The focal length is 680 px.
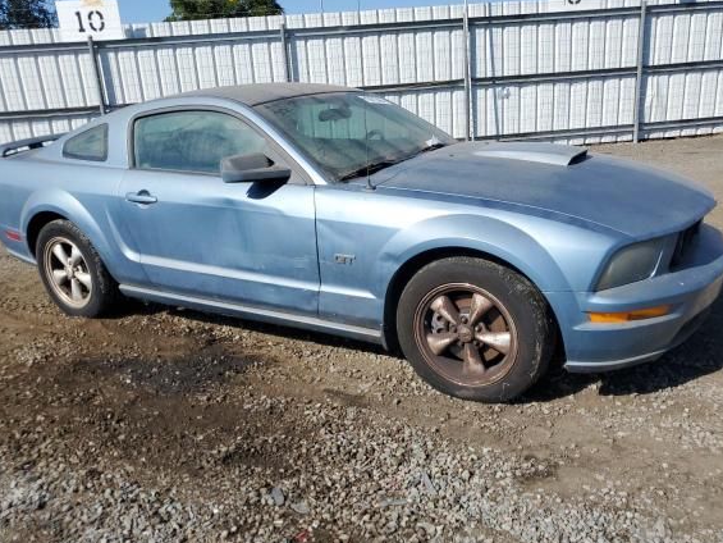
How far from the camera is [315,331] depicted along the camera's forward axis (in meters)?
3.88

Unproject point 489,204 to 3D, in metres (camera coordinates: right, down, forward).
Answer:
(0.62, -0.32, 3.26)

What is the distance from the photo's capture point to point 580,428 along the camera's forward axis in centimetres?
319

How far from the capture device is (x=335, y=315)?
3712 millimetres

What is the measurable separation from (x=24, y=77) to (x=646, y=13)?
9706 millimetres

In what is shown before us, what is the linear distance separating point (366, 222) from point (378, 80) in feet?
25.4

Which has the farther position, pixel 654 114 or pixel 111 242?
pixel 654 114

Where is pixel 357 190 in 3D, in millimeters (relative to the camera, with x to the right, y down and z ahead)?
(-20, -424, 3543)

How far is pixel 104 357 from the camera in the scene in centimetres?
434

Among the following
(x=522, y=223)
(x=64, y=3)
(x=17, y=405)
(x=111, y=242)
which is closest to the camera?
(x=522, y=223)

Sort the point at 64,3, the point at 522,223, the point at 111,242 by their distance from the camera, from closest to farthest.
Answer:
the point at 522,223, the point at 111,242, the point at 64,3

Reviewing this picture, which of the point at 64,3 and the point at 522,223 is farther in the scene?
the point at 64,3

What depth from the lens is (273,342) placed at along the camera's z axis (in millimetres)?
4403

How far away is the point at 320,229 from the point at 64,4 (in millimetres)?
8373

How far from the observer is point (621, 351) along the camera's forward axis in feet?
10.2

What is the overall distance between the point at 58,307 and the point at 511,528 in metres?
4.02

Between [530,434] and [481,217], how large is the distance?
1051 millimetres

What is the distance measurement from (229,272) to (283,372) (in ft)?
2.18

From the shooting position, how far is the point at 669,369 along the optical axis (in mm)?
3629

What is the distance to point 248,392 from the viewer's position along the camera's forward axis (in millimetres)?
3751

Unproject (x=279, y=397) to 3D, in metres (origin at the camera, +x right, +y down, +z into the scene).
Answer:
(-0.45, 0.69, 3.67)

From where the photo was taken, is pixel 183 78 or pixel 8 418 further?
pixel 183 78

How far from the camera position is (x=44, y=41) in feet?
33.3
